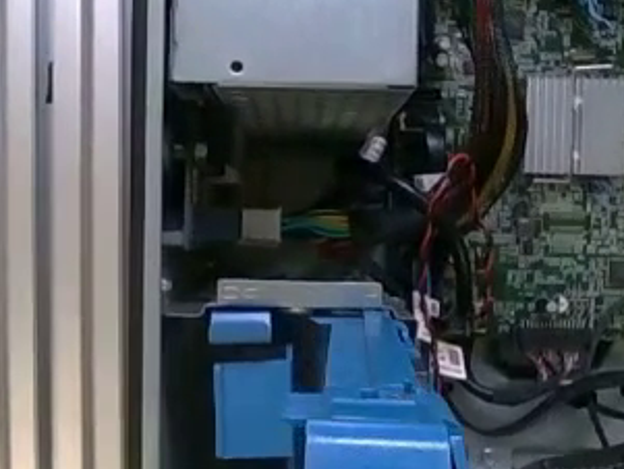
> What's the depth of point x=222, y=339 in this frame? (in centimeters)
It's roughly 21.5 centimeters from the lens.
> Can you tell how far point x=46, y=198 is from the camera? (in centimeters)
About 37.1 centimeters.
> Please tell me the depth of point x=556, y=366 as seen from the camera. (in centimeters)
35.2 centimeters, roughly.
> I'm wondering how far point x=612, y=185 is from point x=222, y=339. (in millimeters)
I get 213 millimeters.
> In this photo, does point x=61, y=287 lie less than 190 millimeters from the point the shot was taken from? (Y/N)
N
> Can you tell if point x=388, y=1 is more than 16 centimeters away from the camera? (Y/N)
Y
